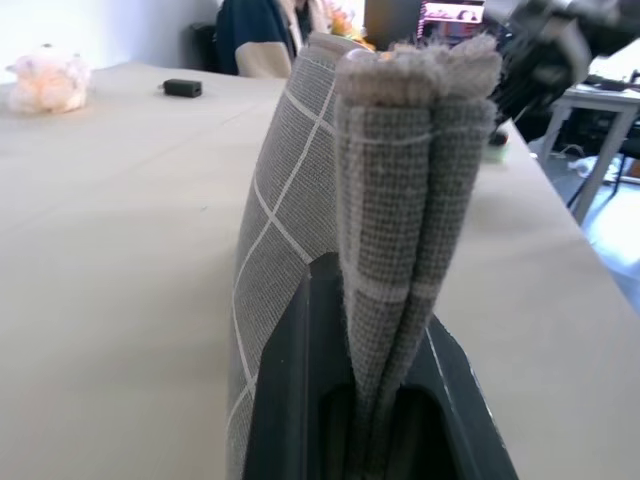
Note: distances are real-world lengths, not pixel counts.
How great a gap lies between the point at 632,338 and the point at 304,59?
0.794 feet

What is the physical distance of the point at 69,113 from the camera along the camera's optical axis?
545 mm

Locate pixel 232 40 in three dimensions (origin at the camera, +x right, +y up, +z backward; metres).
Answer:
(-0.203, 0.470, -0.915)

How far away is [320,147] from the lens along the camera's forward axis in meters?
0.109

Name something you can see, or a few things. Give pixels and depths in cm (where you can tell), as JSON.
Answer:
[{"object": "folded grey fabric", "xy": [399, 201]}, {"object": "seated person", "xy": [260, 35], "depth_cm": 89.9}]

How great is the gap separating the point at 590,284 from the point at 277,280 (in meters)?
0.256

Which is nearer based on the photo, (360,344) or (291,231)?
(360,344)

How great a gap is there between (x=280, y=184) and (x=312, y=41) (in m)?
0.053

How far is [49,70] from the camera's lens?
1.672 feet

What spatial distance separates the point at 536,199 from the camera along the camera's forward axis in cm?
38.4

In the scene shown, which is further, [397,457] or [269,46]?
[269,46]

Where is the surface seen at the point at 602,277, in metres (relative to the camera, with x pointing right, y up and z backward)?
(0.204, -0.026, -0.280)

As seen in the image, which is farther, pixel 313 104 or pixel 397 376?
pixel 313 104

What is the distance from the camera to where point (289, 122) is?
12.2 cm

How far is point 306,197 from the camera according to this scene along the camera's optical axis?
109 mm

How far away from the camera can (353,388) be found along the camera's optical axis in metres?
0.057

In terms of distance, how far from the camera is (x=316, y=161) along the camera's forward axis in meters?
0.109
